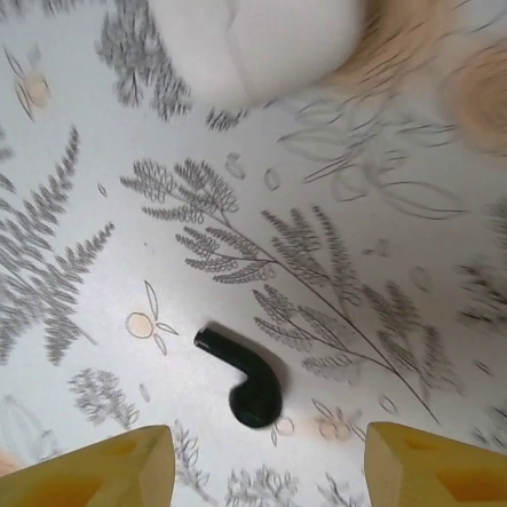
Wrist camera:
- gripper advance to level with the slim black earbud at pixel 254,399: 33 millimetres.
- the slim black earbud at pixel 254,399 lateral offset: 4 millimetres left.
